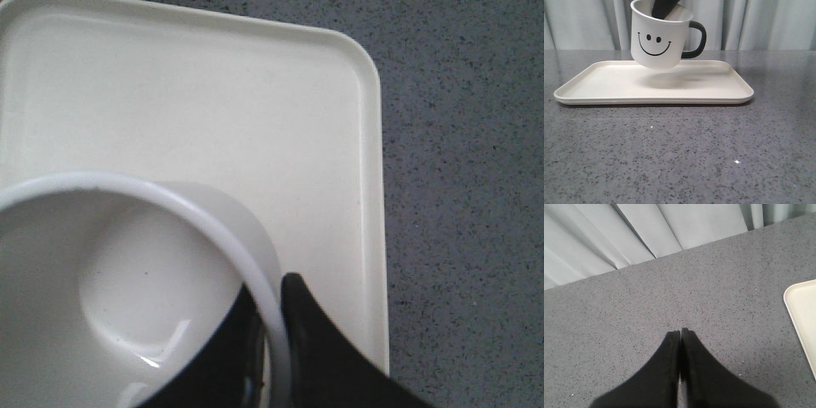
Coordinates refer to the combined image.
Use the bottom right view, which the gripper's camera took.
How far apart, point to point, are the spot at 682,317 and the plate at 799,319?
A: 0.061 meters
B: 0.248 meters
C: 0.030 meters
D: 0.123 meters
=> B
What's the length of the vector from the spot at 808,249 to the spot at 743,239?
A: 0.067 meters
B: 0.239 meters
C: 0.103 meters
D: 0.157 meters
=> D
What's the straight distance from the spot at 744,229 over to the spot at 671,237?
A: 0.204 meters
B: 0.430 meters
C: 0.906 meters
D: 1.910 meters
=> A
